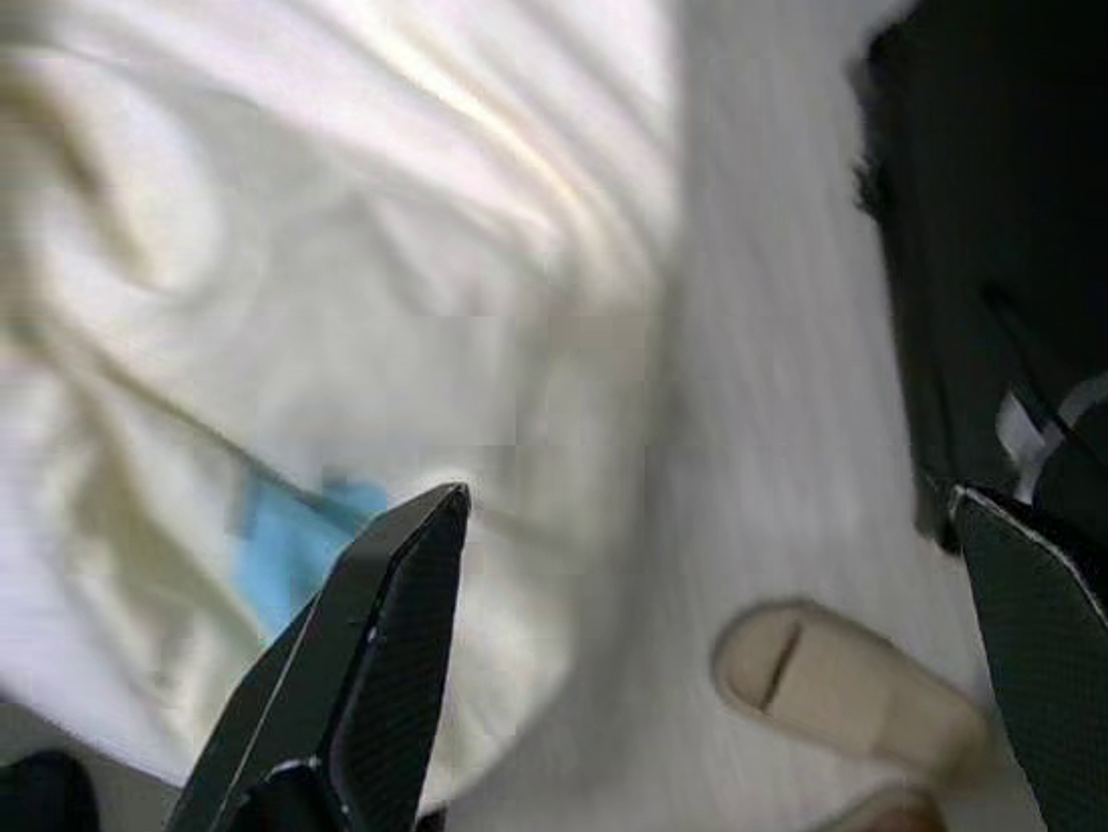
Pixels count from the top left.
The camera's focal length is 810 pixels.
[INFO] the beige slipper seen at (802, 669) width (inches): 4.0
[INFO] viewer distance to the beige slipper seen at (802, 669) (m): 0.682
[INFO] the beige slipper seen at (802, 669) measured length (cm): 26.0
